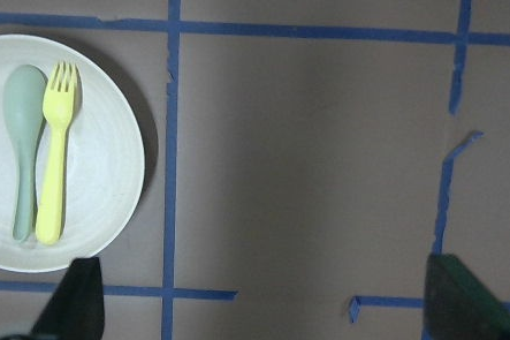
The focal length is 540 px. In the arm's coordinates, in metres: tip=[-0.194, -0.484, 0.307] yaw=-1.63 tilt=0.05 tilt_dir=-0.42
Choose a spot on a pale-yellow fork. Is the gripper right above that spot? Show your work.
Pale-yellow fork: at (55, 156)
Going straight down, the gripper lands at: (238, 126)
Error right in the image: about -0.154 m
Error up in the image: about -0.021 m
Image right, in the arm's axes = (cos(yaw), sin(yaw)) = (cos(-1.63), sin(-1.63)) = (-0.059, -0.998)
Image up, in the arm's axes = (-sin(yaw), cos(yaw)) = (0.998, -0.059)
Move = error right * image right + error up * image up = -0.154 * (-0.059, -0.998) + (-0.021) * (0.998, -0.059) = (-0.012, 0.155) m
Goal = tip + move = (-0.194, -0.484) + (-0.012, 0.155) = (-0.206, -0.329) m
Distance to move = sqrt((-0.012)^2 + 0.155^2) = 0.155 m
Lined up (within 0.02 m)? 0.155 >= 0.02, so no
